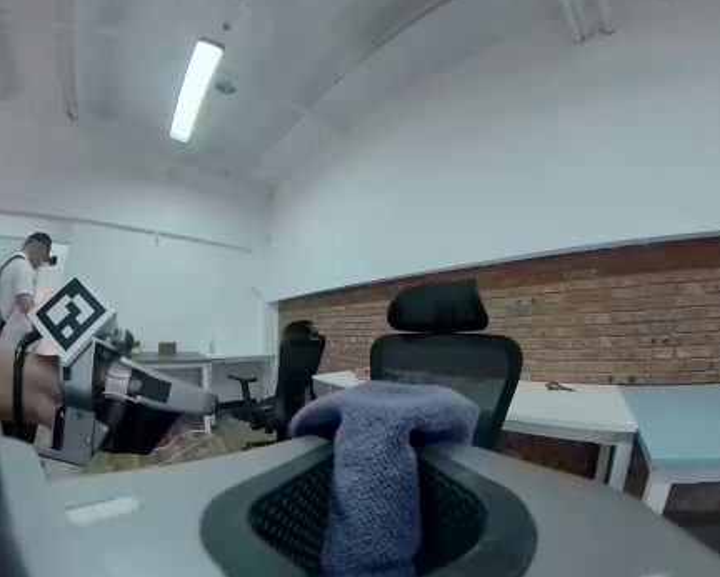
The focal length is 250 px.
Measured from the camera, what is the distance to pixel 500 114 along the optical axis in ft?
4.069

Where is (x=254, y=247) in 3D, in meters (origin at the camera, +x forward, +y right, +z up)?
(3.287, -1.422, 0.562)

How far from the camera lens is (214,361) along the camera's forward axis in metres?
2.309

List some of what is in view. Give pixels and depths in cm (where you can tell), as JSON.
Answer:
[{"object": "chair", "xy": [444, 362], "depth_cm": 68.3}, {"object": "blue cloth", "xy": [374, 504]}]

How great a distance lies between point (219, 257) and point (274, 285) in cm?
78.7

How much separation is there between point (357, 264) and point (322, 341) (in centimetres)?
66.2

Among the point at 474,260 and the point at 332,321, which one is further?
the point at 332,321

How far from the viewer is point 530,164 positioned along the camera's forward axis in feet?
3.632

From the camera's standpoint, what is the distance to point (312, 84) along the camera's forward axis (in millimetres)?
1972

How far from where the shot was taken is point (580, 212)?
0.918 metres

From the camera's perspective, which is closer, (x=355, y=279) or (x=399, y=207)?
(x=399, y=207)

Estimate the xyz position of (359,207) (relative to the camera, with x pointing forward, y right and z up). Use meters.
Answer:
(2.080, -0.011, 0.677)

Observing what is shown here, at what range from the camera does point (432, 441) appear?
81mm

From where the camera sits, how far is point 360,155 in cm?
214.9

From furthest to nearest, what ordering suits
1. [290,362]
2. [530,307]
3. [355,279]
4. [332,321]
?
[332,321] > [355,279] > [290,362] > [530,307]

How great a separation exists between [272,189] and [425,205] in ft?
8.868

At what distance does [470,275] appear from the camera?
1438mm

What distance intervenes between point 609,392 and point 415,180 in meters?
1.646
